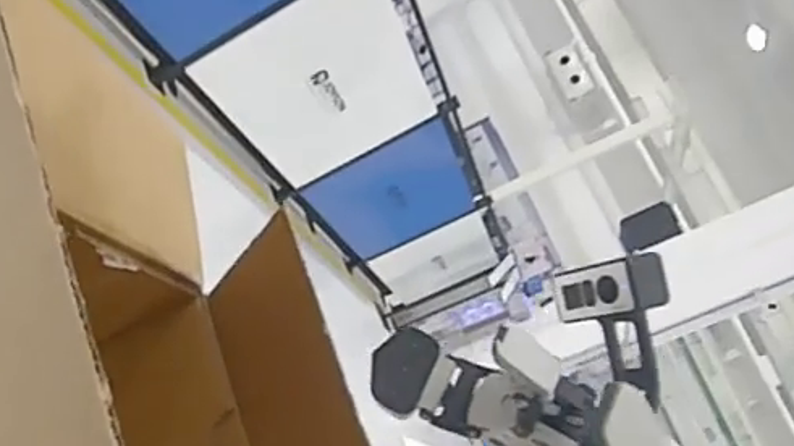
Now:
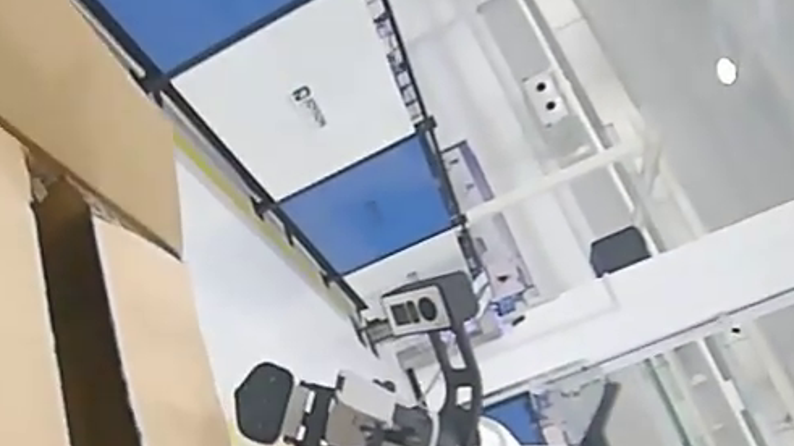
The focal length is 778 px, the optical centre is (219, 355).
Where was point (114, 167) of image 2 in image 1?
[122, 203]
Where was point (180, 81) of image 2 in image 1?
[194, 69]
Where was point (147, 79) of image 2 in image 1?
[160, 69]
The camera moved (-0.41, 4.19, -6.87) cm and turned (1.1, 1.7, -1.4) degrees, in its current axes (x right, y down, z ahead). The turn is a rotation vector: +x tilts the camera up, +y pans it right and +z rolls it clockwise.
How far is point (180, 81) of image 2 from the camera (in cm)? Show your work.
Match in image 1: (194, 69)
Lens distortion: small
With the camera's turn undone = (194, 69) rotated by (-1.1, -1.7, 1.4) degrees = (178, 85)
Shift in y = 85 - 81 = 4 px, too small to triangulate
Estimated depth ~ 350.7 cm
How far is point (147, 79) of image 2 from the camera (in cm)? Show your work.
Match in image 1: (160, 69)
Lens distortion: small
With the camera's turn undone = (160, 69) rotated by (-1.1, -1.7, 1.4) degrees = (144, 84)
Shift in y = 84 - 79 = 5 px, too small to triangulate
Estimated depth ~ 343.8 cm
